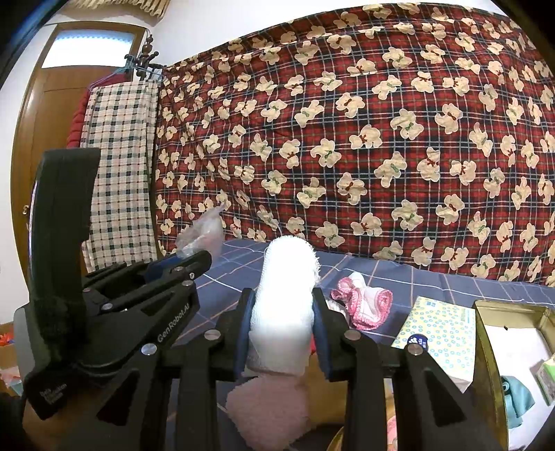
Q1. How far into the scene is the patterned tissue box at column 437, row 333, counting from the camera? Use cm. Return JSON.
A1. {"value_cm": 15}

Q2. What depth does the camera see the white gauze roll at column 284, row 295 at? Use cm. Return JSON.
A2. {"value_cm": 10}

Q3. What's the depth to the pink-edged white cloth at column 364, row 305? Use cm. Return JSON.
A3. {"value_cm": 25}

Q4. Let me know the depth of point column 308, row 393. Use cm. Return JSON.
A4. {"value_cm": 13}

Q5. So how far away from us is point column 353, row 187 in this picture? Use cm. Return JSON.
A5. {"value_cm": 46}

